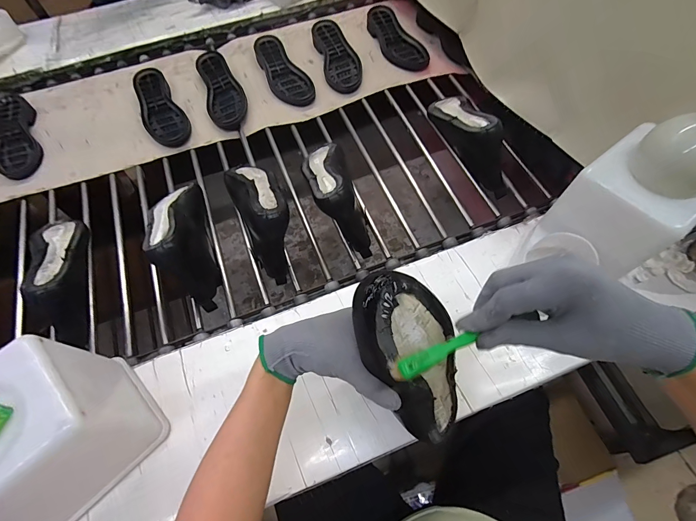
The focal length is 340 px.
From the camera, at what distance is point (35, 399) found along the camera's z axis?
1.003 ft

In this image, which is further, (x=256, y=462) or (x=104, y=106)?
(x=104, y=106)

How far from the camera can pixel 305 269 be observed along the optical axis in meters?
0.774

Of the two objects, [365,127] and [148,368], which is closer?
[148,368]

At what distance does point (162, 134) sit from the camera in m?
0.756

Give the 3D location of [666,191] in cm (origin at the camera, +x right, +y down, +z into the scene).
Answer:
(37.6, -8.1, 41.2)

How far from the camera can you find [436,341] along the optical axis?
29.5cm

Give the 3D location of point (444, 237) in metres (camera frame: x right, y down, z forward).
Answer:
(0.174, -0.040, 0.618)

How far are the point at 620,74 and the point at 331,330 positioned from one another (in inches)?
21.59

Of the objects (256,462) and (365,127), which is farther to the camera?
(365,127)

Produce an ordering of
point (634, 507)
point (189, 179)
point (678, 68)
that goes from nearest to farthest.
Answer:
point (678, 68)
point (189, 179)
point (634, 507)

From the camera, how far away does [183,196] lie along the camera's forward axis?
0.589m

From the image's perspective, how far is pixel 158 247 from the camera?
483 millimetres

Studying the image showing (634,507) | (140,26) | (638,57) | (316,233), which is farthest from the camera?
(634,507)

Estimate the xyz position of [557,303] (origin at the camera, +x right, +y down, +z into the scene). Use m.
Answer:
(0.140, 0.029, 0.228)

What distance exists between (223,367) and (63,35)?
41.51 inches

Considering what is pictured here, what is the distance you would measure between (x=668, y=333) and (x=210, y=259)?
578 mm

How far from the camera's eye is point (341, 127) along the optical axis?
0.769m

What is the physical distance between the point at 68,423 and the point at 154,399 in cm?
15.8

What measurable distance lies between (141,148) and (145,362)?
0.500 metres

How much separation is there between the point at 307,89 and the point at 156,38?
45.4 cm

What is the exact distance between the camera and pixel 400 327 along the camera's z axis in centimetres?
26.7

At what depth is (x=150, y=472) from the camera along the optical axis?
0.410 m
